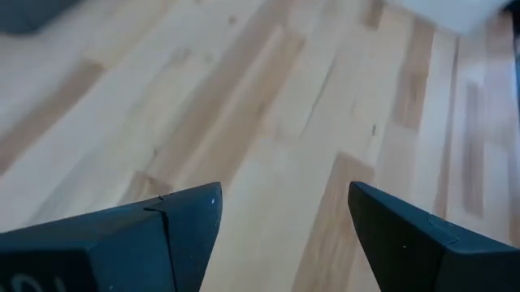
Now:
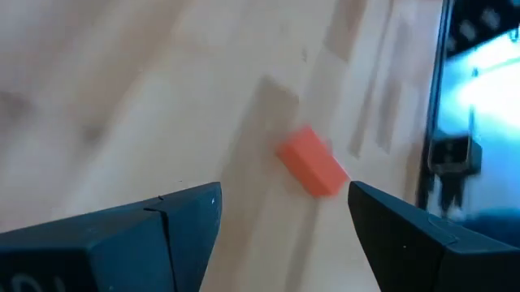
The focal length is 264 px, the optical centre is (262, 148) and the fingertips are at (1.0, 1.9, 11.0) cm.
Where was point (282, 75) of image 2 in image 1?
[355, 150]
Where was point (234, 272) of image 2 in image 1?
out of view
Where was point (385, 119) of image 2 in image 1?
[470, 183]
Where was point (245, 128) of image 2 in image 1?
[327, 199]
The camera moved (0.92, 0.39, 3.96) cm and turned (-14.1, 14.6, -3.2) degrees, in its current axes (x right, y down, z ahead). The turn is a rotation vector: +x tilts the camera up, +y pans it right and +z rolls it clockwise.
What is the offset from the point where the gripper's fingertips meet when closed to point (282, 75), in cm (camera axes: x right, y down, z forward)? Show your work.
Match in image 1: (355, 150)
Lens distortion: small, but there's too little parallax to triangulate reliably
Depth ≈ 26.6 cm
Right of the camera = (x - centre x) · depth / focal length = (282 - 262) · 26.6 / 264 = 2.0 cm
Down from the camera = (y - centre y) · depth / focal length = (75 - 148) · 26.6 / 264 = -7.4 cm
From the fingertips = (right, down, depth) - fingertips = (2.0, -7.4, 26.6) - (1.0, 1.9, 11.0) = (1.0, -9.3, 15.6) cm
Would closing now pinch that exact spot? no
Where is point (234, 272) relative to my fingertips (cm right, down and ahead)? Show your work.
Match in image 1: out of view, so can't triangulate
Depth ≈ 20.8 cm
Right of the camera = (x - centre x) · depth / focal length = (234 - 262) · 20.8 / 264 = -2.2 cm
Down from the camera = (y - centre y) · depth / focal length = (272 - 148) · 20.8 / 264 = 9.8 cm
From the fingertips = (right, down, depth) - fingertips = (-2.2, 9.8, 20.8) - (1.0, 1.9, 11.0) = (-3.2, 7.9, 9.8) cm
Would closing now pinch that exact spot? no
